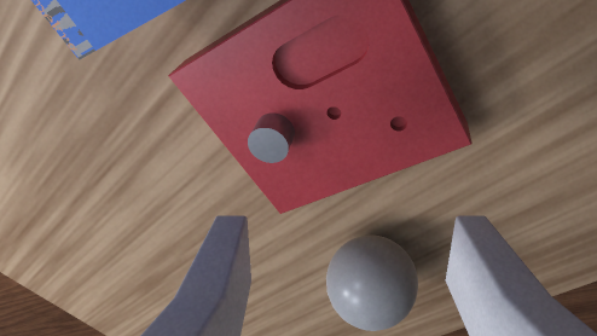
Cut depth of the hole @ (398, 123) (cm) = 0.3 centimetres
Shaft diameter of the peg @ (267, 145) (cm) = 1.6 centimetres
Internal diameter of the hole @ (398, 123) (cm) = 0.6 centimetres
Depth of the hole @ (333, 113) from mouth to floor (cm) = 0.3 centimetres
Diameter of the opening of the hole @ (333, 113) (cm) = 0.5 centimetres
